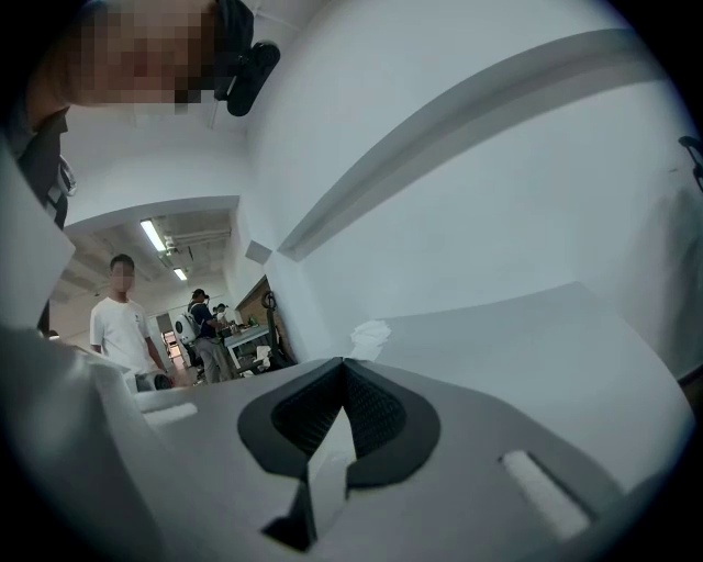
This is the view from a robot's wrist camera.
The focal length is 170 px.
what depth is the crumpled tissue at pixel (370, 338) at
0.654 meters
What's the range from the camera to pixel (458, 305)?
0.630 meters
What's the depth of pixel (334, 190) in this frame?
0.785 meters
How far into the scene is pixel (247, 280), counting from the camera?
2.552 meters
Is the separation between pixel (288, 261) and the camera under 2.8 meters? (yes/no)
yes
